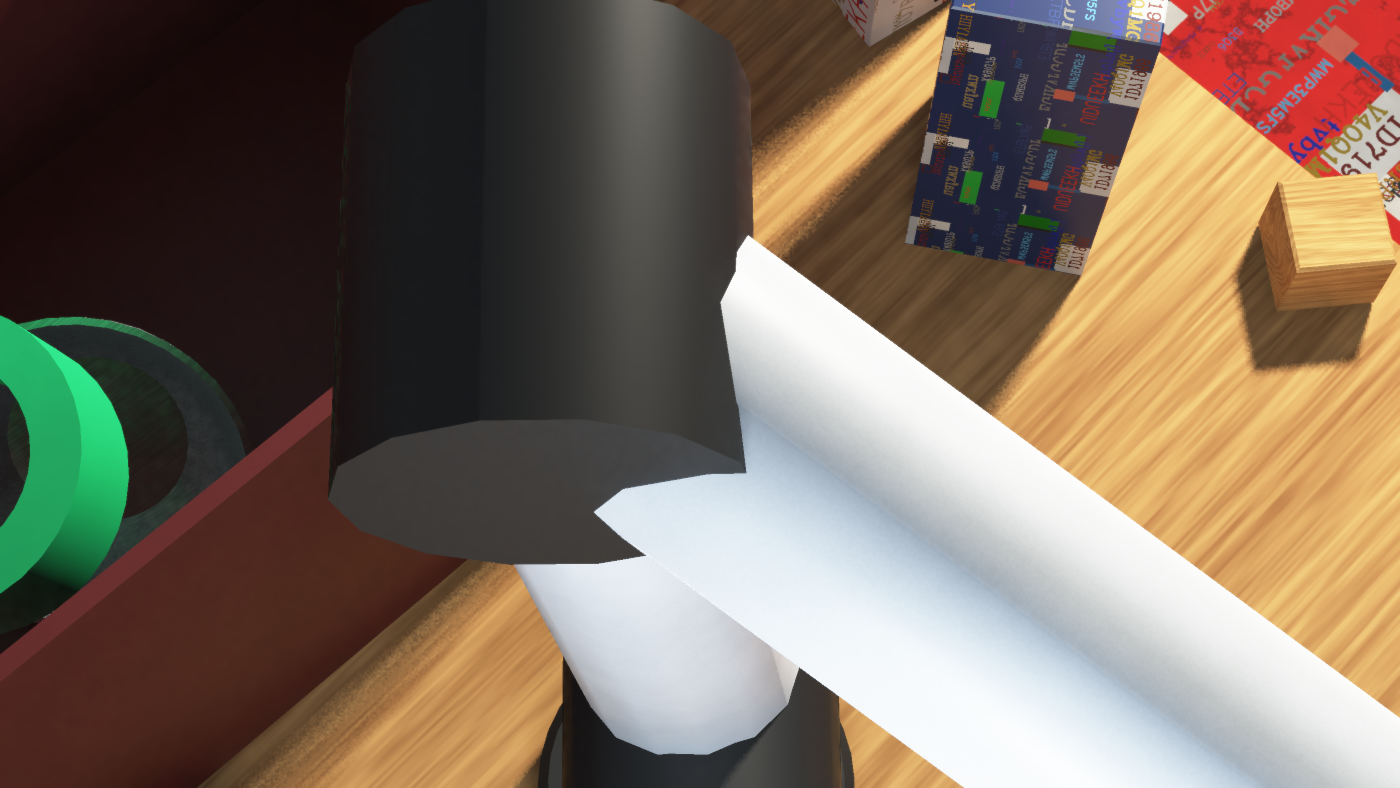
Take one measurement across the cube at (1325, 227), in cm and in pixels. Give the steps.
Actual span ≈ 5.4 cm
Edge pixels: (1321, 178), (1333, 305)
Apparent span = √((1333 - 1321)² + (305 - 178)²) = 128 px
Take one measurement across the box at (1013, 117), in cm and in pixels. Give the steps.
Actual span ≈ 7.5 cm
Edge pixels: (931, 102), (1128, 139)
Apparent span = √((1128 - 931)² + (139 - 102)²) = 200 px
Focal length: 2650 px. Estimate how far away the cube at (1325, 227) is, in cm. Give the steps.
Depth = focal length × actual span / apparent span = 2650 × 5.4 / 128 = 111.8 cm
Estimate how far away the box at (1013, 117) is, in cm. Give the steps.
Depth = focal length × actual span / apparent span = 2650 × 7.5 / 200 = 99.4 cm
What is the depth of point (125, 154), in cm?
112.2
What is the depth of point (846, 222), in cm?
111.7
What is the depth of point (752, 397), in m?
0.546
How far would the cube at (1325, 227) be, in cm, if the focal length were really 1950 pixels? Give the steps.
Depth = focal length × actual span / apparent span = 1950 × 5.4 / 128 = 82.3 cm
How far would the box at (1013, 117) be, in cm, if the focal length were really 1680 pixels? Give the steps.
Depth = focal length × actual span / apparent span = 1680 × 7.5 / 200 = 63.0 cm
